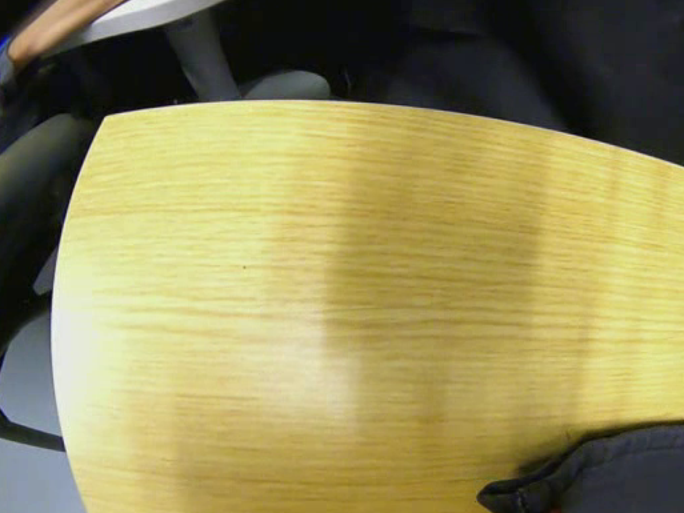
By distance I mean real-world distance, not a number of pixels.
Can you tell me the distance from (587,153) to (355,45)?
2.735ft

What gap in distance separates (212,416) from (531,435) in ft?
0.365

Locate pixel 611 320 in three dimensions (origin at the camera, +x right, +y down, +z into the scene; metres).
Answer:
(0.097, 0.024, 0.130)

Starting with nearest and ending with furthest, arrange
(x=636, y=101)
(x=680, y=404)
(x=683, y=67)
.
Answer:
(x=680, y=404) → (x=683, y=67) → (x=636, y=101)

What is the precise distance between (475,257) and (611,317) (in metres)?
0.058

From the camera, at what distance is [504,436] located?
0.124m

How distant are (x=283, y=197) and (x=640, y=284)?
0.135 m

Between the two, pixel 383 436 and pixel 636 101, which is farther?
pixel 636 101

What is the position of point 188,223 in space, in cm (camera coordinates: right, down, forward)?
(-5.4, -1.5, 14.0)

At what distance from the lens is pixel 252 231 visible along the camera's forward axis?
0.138 meters

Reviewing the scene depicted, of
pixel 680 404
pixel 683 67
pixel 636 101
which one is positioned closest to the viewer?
pixel 680 404

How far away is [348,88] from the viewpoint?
89.1 centimetres

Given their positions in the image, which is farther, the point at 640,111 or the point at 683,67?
the point at 640,111

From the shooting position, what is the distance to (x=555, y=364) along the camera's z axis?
128 mm

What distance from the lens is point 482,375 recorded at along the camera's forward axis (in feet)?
0.422

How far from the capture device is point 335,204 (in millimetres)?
139

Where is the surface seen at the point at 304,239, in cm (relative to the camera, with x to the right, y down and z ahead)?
(-1.2, -0.6, 13.7)

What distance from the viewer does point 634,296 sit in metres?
0.132

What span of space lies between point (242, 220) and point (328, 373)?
0.204 ft

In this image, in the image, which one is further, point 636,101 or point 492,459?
point 636,101

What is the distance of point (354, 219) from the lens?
0.454 ft

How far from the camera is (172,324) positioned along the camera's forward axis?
0.444ft

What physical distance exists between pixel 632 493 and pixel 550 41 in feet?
2.245
